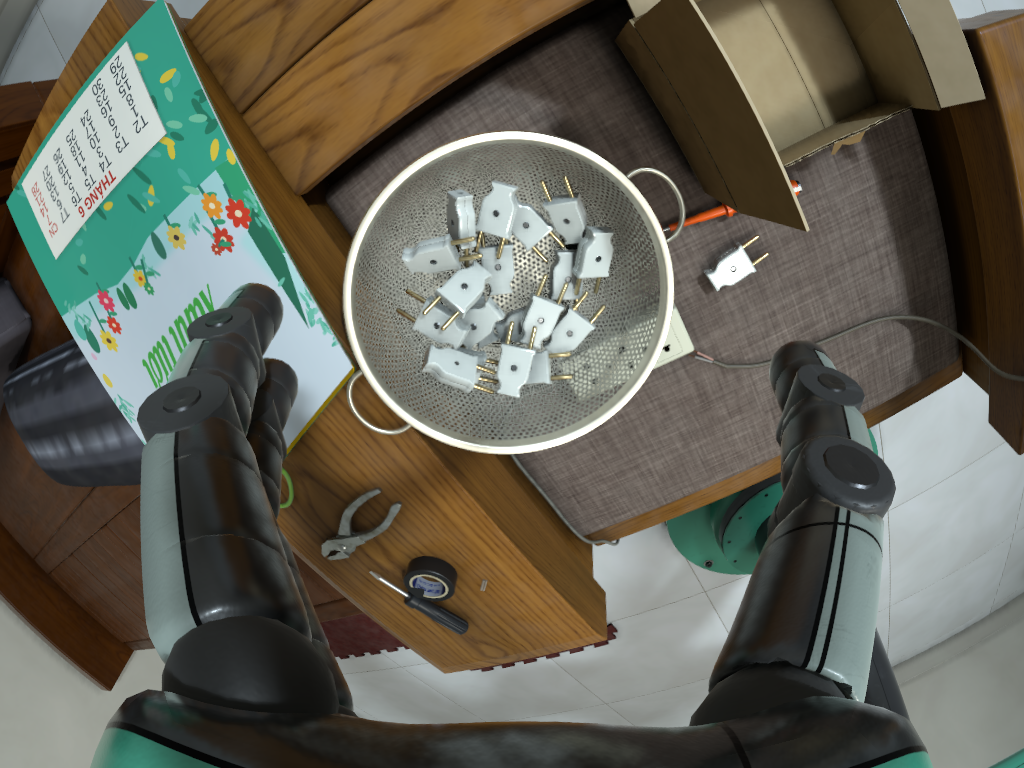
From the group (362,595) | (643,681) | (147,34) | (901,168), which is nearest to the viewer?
(147,34)

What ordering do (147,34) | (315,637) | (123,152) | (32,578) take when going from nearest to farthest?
1. (315,637)
2. (147,34)
3. (123,152)
4. (32,578)

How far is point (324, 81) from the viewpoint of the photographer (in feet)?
1.031

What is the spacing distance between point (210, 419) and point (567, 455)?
48.0 centimetres

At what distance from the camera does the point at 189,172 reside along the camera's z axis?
0.281 m

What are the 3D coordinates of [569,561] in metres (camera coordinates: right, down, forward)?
(0.064, 0.197, 0.529)

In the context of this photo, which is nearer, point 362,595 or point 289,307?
point 289,307

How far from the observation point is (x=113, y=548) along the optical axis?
83.3 centimetres

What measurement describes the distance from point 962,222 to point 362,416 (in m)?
0.609

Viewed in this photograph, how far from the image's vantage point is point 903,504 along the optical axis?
3.465 feet

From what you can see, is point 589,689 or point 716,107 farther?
point 589,689

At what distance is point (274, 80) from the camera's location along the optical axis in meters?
0.315

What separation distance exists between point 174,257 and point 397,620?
447mm

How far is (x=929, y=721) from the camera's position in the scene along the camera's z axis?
48.24 inches

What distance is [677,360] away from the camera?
1.512ft

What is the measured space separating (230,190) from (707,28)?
12.04 inches

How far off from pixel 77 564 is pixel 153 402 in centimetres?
149.1

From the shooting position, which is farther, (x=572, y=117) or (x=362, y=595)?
(x=362, y=595)

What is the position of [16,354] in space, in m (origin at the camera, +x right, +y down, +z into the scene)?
(-0.842, -0.050, 0.552)

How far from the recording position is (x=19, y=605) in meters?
0.904

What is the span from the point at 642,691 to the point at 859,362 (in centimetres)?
167.5

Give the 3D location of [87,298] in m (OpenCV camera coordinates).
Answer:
(-0.392, -0.079, 0.341)

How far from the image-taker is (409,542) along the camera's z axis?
1.477ft
